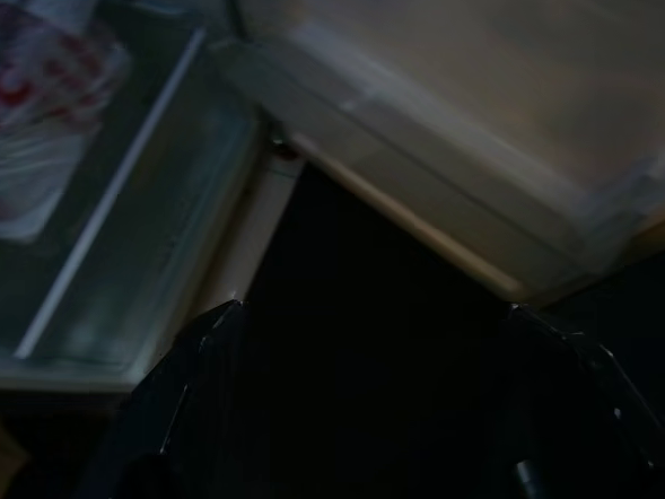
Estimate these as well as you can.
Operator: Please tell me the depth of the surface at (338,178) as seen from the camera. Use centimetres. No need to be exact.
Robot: 59 centimetres.
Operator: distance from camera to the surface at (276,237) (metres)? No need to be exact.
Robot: 0.74 metres.
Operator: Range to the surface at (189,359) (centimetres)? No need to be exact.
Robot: 8 centimetres.
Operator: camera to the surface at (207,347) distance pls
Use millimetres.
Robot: 87 millimetres.
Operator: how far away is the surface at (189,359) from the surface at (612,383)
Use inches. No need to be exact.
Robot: 3 inches.
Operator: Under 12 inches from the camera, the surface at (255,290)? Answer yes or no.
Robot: No.
